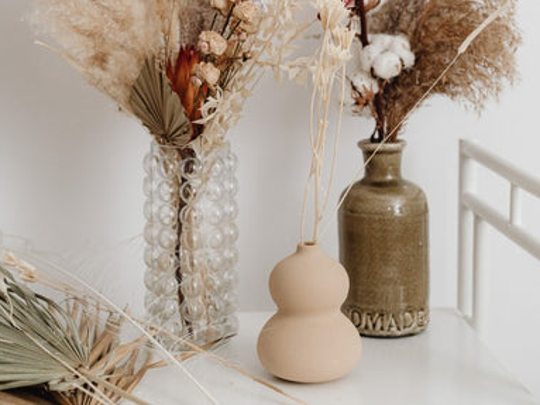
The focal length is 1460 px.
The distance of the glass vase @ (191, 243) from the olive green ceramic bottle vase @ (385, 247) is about 0.2 meters.
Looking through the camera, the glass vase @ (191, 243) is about 1.5 meters away.
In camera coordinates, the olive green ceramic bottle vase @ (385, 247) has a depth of 1.5 meters.
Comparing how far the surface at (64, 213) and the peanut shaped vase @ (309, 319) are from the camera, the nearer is the peanut shaped vase @ (309, 319).
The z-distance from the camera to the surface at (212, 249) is 1.5 meters.
